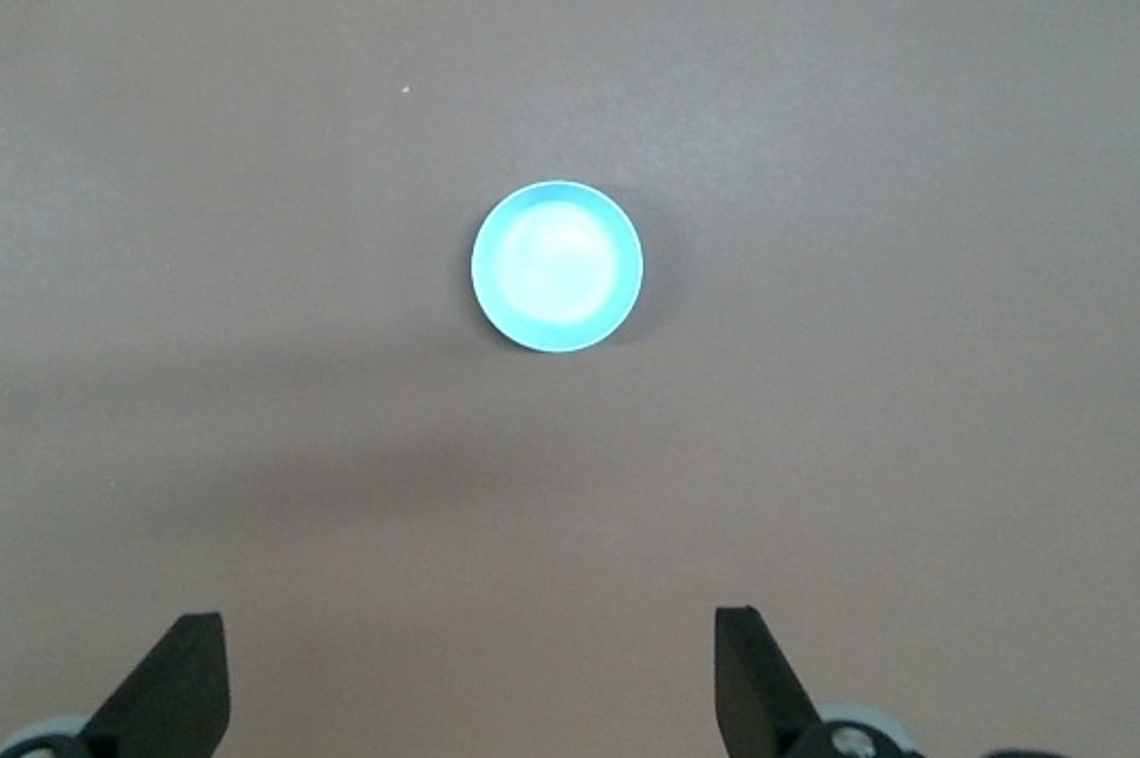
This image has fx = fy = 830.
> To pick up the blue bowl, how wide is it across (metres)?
0.123
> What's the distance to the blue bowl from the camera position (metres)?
0.622
